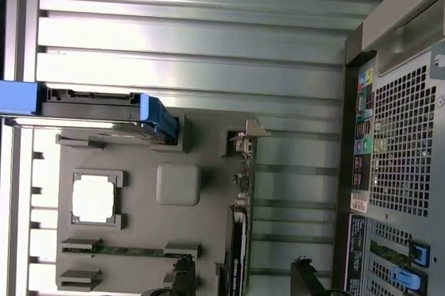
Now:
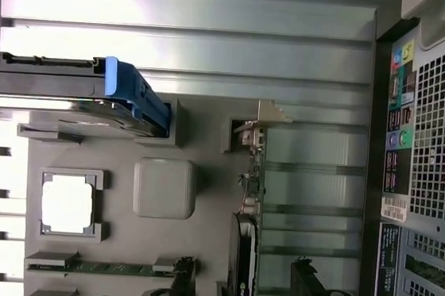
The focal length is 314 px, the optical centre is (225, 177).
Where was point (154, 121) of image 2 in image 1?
[167, 133]
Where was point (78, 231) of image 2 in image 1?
[102, 221]
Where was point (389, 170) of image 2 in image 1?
[356, 171]
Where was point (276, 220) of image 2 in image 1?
[264, 212]
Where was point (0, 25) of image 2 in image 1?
[37, 52]
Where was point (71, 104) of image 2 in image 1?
[113, 124]
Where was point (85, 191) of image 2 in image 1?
[108, 188]
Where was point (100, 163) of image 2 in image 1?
[120, 165]
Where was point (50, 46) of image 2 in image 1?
[76, 68]
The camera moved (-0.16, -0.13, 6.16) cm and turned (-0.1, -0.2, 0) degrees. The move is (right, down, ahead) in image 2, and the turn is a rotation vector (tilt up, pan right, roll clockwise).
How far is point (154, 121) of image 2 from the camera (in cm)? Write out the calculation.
Match in image 1: (167, 133)
Lens distortion: small
Corrected for the turn = (167, 133) rotated by (0.1, 0.2, 0) degrees = (168, 132)
Parallax in x = 168 - 154 = 14 px
Pixels from centre = 168 - 225 = -57 px
Depth = (focal length · move right - pixels from centre · move ahead) / parallax = (314 · (-0.16) - (-57) · 6.16) / 14 = (-50.24 - (-351.12)) / 14 = 300.88 / 14 = 21.5 cm
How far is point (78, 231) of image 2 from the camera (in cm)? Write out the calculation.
Match in image 1: (102, 221)
Lens distortion: small
Corrected for the turn = (102, 221) rotated by (0.1, 0.2, 0) degrees = (103, 220)
Parallax in x = 103 - 78 = 25 px
Pixels from centre = 103 - 225 = -122 px
Depth = (focal length · move right - pixels from centre · move ahead) / parallax = (314 · (-0.16) - (-122) · 6.16) / 25 = (-50.24 - (-751.52)) / 25 = 701.28 / 25 = 28.1 cm
